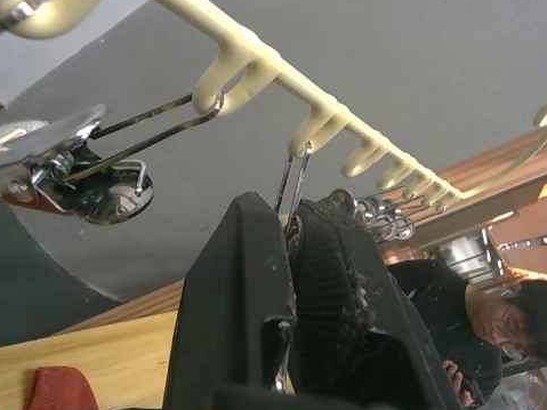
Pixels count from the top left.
Question: If you measured from the camera, would point (535, 1) or the person at (521, 330) be closer? Reply in plain English.
Answer: It looks like point (535, 1) is nearer.

Question: Say which is more distant from the camera: point (465, 48) or point (231, 232). Reply in plain English.
Answer: It's point (465, 48).

Question: how much further back is point (528, 2) compared to point (368, 393)
Reply in plain English.
Answer: Close to 54.0 cm.

Question: Who is nearer to the camera, point (408, 334) or point (508, 53)? Reply in plain English.
Answer: That would be point (408, 334).

